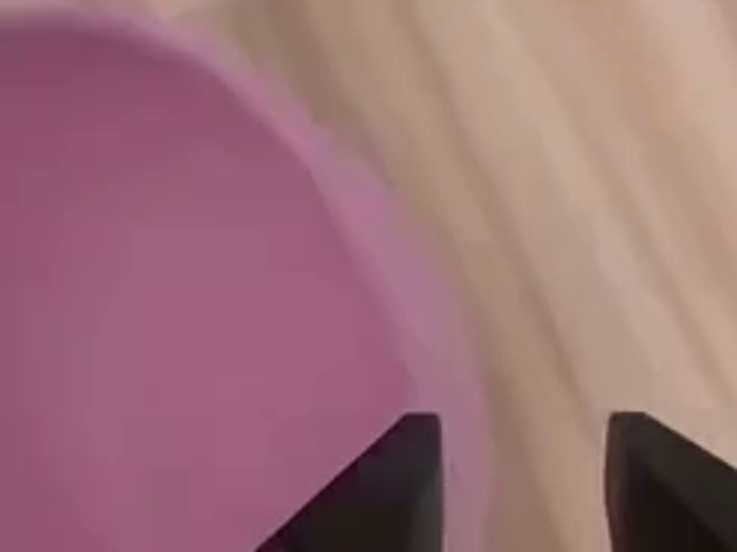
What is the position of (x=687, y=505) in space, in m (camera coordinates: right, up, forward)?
(0.026, -0.019, 0.077)

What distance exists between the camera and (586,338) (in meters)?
0.29

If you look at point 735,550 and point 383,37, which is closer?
point 735,550

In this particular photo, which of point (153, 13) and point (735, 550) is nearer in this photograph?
point (735, 550)

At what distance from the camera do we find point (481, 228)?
29.7cm

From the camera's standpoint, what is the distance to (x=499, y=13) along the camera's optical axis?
0.986 ft

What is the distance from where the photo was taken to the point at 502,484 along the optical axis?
29.3 cm

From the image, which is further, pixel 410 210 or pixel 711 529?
pixel 410 210

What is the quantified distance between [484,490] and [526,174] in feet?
0.32

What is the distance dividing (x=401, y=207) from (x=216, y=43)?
0.08m

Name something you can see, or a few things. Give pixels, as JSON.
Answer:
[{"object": "pink bowl", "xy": [70, 371]}]

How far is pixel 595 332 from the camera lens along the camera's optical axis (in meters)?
0.29

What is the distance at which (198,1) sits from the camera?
30.8 cm

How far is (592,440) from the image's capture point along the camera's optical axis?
29.2 centimetres

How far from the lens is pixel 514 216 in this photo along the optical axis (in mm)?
297

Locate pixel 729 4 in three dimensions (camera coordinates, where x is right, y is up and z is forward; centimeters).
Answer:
(11.3, 8.5, 29.5)

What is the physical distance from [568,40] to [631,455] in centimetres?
22.9

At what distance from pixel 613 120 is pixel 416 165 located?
6.3 centimetres
